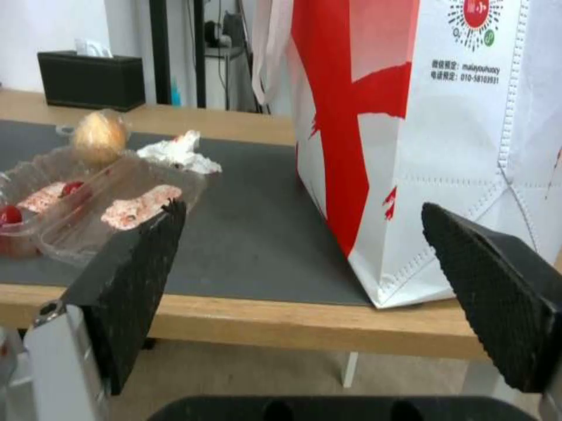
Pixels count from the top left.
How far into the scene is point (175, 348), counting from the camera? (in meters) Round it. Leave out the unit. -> 1.15
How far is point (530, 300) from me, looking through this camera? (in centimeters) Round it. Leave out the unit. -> 7
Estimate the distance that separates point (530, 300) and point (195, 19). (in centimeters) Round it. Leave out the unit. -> 157
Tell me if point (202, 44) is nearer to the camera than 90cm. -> No.
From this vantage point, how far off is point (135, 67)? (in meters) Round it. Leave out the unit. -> 0.79
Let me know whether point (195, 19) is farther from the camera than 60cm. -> Yes.
